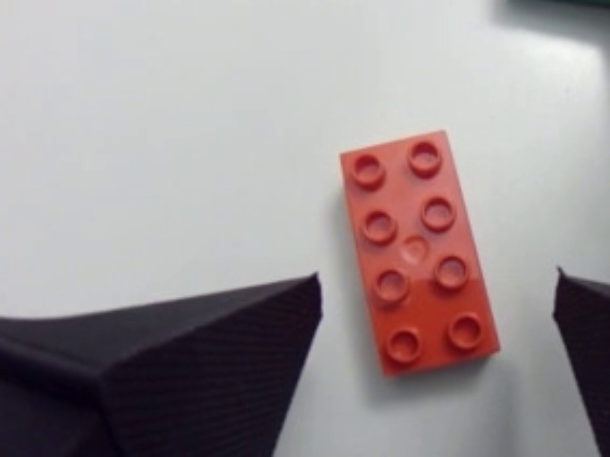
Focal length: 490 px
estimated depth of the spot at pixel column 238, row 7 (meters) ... 0.18
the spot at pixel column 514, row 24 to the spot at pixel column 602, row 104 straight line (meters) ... 0.04
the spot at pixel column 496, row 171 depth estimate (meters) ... 0.14
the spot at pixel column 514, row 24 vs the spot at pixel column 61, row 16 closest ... spot at pixel column 514, row 24
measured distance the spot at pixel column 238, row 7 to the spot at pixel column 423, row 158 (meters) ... 0.10
